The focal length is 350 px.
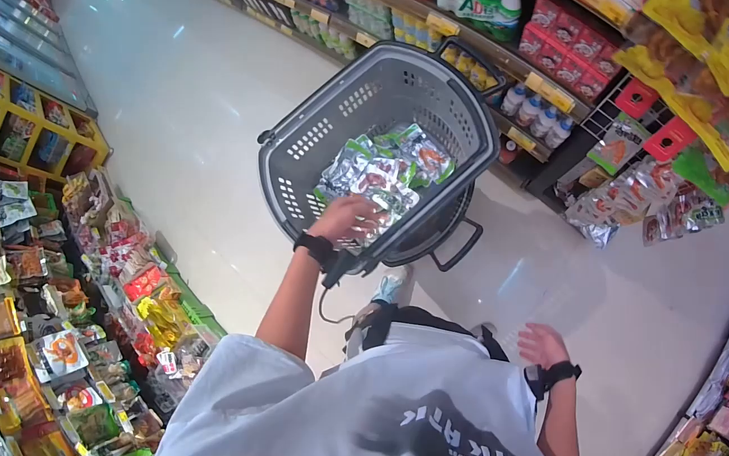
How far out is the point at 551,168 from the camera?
1.03 meters

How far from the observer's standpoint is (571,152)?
2.756 feet

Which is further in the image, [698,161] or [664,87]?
[698,161]

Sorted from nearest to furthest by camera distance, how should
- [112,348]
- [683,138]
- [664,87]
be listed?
[664,87]
[683,138]
[112,348]

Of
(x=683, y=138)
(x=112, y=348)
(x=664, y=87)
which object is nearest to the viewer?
(x=664, y=87)

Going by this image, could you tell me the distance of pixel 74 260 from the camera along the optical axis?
1442 mm

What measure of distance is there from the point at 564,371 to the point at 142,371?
5.409 feet

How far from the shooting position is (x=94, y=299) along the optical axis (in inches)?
53.72

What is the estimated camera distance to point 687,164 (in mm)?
428

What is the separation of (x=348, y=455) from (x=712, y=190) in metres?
0.77

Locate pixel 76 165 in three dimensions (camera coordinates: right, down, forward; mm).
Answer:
(-1934, -361, 1663)

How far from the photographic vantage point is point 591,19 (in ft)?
1.36

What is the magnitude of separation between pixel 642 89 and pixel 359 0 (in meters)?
0.83

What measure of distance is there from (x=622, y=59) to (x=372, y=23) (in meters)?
0.82

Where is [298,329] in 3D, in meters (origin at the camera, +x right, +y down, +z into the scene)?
(-0.093, 0.142, 0.463)

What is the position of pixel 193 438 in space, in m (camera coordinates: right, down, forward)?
(-0.116, 0.142, 0.178)

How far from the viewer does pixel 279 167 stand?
79.1cm

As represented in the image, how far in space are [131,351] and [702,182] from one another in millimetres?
2114

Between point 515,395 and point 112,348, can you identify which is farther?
point 112,348

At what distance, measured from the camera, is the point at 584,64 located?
513 mm

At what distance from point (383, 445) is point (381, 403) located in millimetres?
72

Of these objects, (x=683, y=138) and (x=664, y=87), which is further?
(x=683, y=138)

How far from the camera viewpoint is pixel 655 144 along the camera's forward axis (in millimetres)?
445
